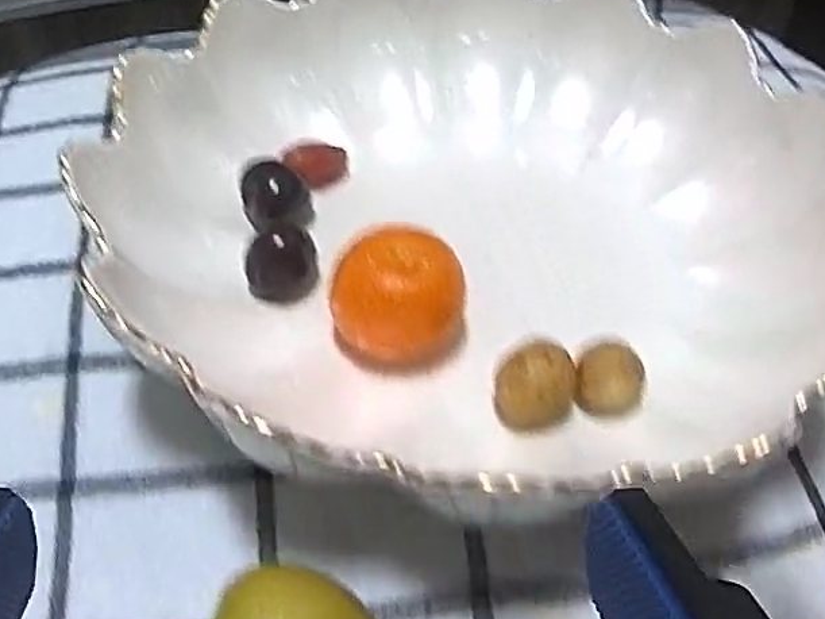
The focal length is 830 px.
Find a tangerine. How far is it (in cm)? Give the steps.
Pixel: (397, 292)
Edges: (397, 225), (397, 368)
Span in the image = 368 - 225 = 143 px
Real span: about 4.6 cm
Distance from the camera = focal length * real span / span in the image = 830 * 4.6 / 143 = 26.7 cm
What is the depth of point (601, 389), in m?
0.244
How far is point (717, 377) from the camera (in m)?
0.250
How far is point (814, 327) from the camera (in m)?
0.229
